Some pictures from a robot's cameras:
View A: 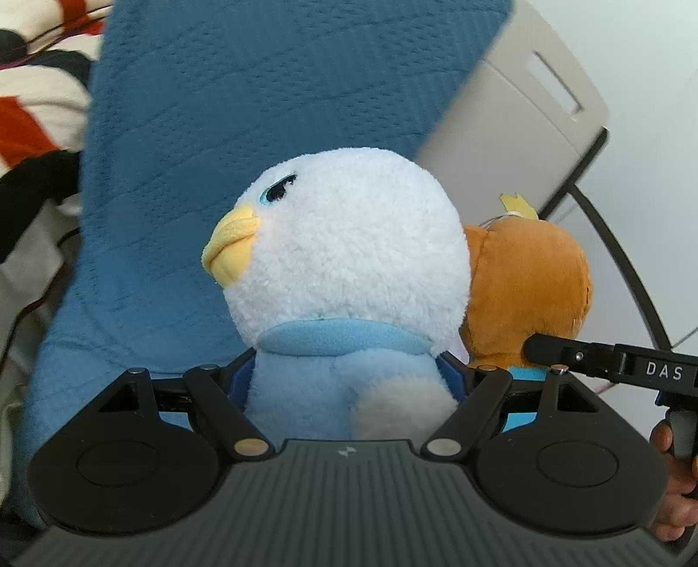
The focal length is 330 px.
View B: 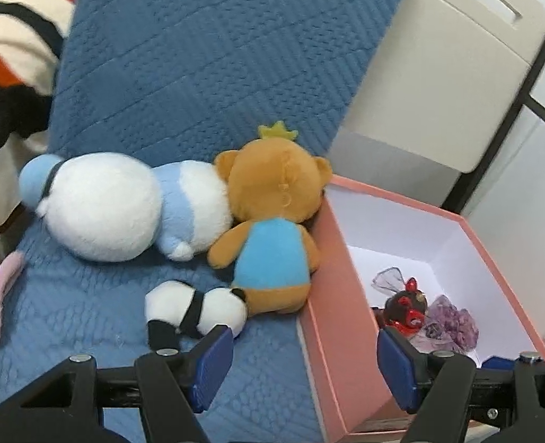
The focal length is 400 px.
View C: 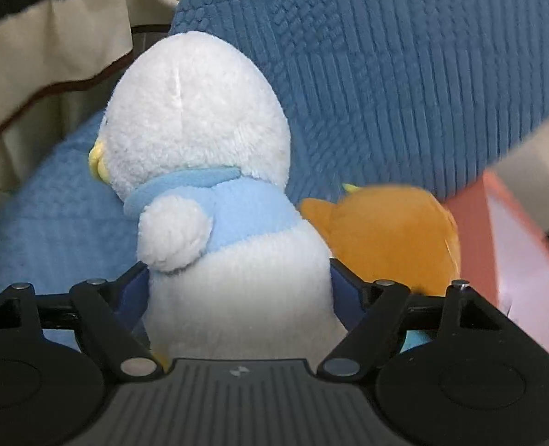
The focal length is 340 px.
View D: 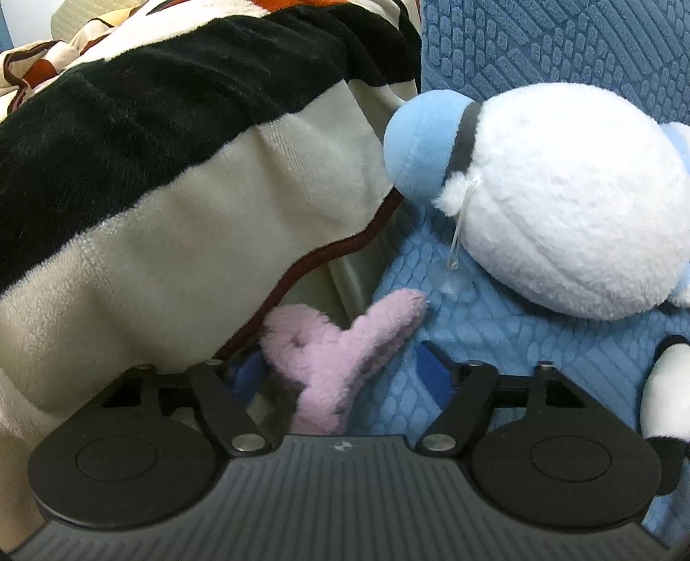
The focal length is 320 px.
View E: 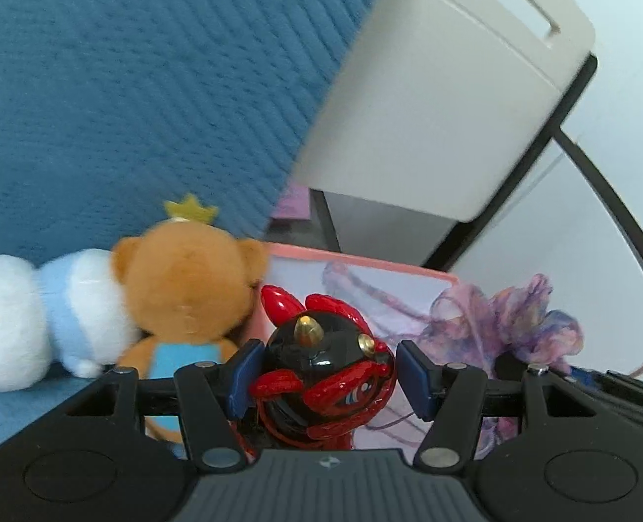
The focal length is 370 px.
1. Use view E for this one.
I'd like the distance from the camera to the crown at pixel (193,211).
~0.31 meters
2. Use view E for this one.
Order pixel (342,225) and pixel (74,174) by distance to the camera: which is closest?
pixel (74,174)
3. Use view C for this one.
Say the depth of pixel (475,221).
~0.31 meters
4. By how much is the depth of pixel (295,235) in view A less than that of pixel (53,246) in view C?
0.11 meters
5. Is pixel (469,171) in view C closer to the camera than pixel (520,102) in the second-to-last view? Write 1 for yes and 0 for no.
0
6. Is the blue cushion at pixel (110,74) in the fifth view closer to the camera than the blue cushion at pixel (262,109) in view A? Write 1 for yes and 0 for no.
1
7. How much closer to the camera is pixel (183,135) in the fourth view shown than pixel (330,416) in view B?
0.28 meters
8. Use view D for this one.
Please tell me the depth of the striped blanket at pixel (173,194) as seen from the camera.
~0.09 meters
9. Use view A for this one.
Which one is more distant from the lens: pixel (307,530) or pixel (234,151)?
pixel (234,151)
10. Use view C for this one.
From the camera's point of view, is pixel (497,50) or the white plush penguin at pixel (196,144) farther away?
pixel (497,50)
